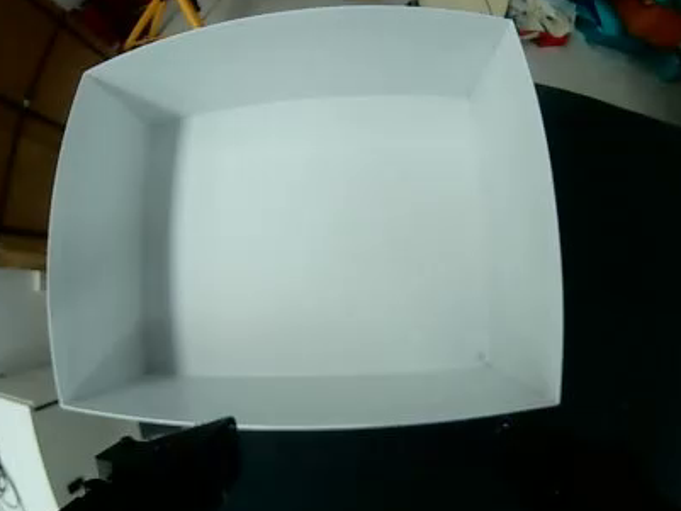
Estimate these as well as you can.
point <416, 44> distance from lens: 26.9 centimetres
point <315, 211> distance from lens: 35.0 centimetres
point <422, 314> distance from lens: 33.4 centimetres
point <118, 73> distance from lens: 25.9 centimetres
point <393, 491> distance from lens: 31.5 centimetres
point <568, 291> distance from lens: 32.9 centimetres
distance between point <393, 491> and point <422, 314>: 19.3 centimetres
